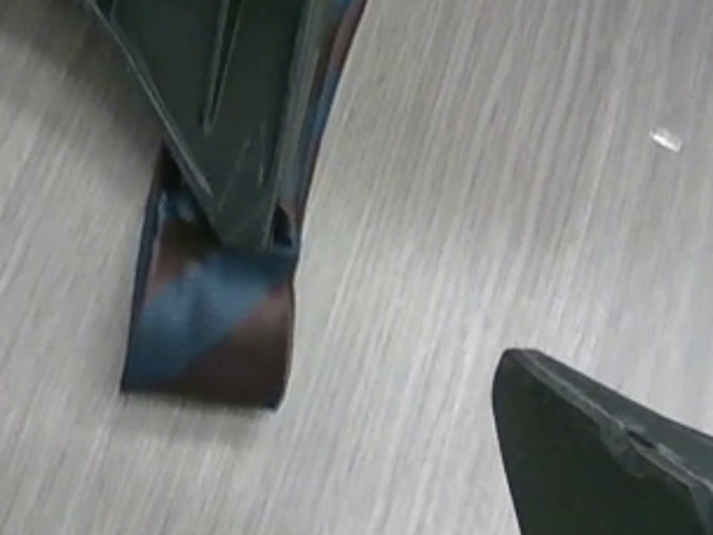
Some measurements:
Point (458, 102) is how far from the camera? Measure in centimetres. Roughly 30.0 centimetres
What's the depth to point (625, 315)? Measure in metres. Roughly 0.284 metres
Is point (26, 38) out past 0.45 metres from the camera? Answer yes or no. No
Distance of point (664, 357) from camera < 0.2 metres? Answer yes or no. No
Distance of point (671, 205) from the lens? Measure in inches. Roughly 11.8 inches
